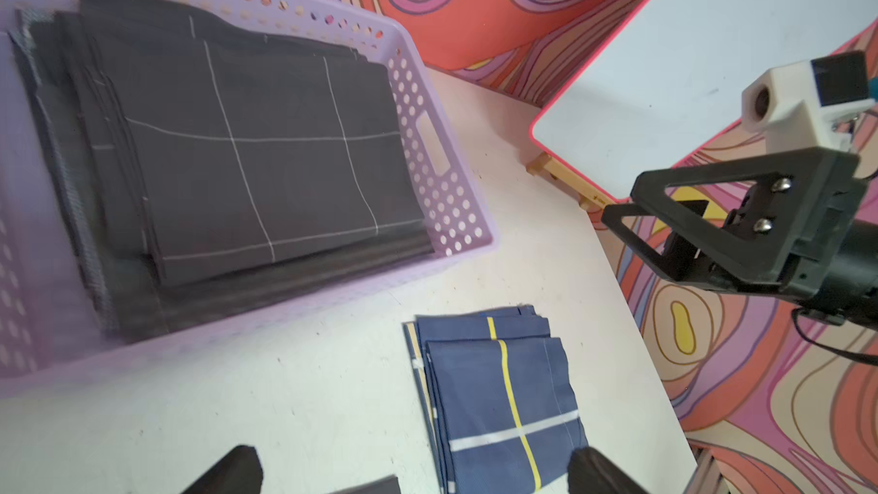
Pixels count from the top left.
> How far is the dark grid-lined cloth @ <506, 432> laterally from where the fingertips are?
right: 9.8 centimetres
> you're the gripper. is the basket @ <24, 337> less than 52 centimetres from your fingertips?
yes
> what is distance of the dark grid-lined cloth @ <506, 432> to the camera
33.6 centimetres
